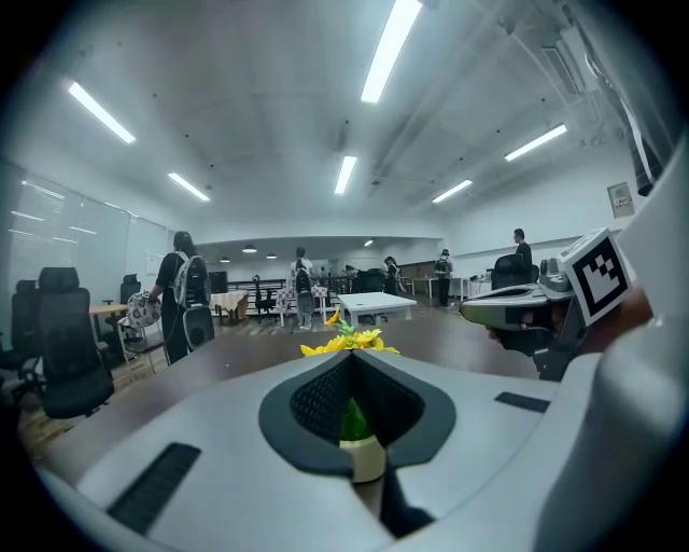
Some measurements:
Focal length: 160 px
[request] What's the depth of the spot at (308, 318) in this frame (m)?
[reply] approx. 3.17 m
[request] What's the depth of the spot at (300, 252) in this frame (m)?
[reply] approx. 3.11 m
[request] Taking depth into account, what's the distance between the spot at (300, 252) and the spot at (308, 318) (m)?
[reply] approx. 1.32 m
